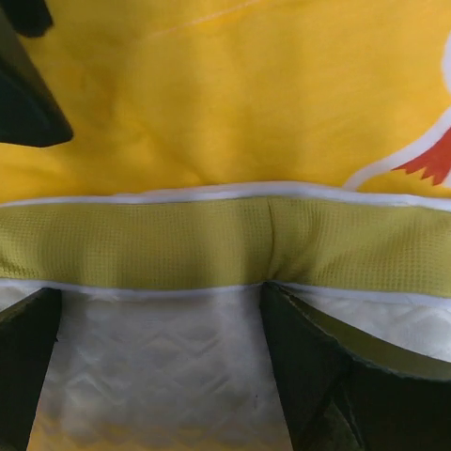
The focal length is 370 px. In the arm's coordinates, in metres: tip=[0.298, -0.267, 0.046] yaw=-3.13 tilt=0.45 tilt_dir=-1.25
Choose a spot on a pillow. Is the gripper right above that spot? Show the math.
Pillow: at (158, 376)
Going straight down, the gripper lands at: (162, 288)
Offset right in the image: about 0.002 m
Offset up in the image: about -0.026 m
Image right, in the arm's axes = (cos(yaw), sin(yaw)) = (cos(-3.13), sin(-3.13)) = (-1.000, -0.012)
Image up, in the arm's axes = (-sin(yaw), cos(yaw)) = (0.012, -1.000)
Move = offset right * image right + offset up * image up = 0.002 * (-1.000, -0.012) + (-0.026) * (0.012, -1.000) = (-0.002, 0.026) m
New position = tip + move = (0.298, -0.267) + (-0.002, 0.026) = (0.296, -0.241) m
Distance to move = sqrt((-0.002)^2 + 0.026^2) = 0.026 m
Lined up (within 0.02 m)? 0.026 >= 0.02, so no
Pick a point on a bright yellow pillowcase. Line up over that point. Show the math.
Bright yellow pillowcase: at (205, 94)
Going straight down, the gripper lands at: (162, 288)
Offset right in the image: about 0.013 m
Offset up in the image: about 0.073 m
Image right, in the arm's axes = (cos(yaw), sin(yaw)) = (cos(-3.13), sin(-3.13)) = (-1.000, -0.012)
Image up, in the arm's axes = (-sin(yaw), cos(yaw)) = (0.012, -1.000)
Move = offset right * image right + offset up * image up = 0.013 * (-1.000, -0.012) + 0.073 * (0.012, -1.000) = (-0.012, -0.073) m
New position = tip + move = (0.298, -0.267) + (-0.012, -0.073) = (0.286, -0.340) m
Distance to move = sqrt((-0.012)^2 + (-0.073)^2) = 0.074 m
Lined up before the move (within 0.02 m)? 0.074 >= 0.02, so no
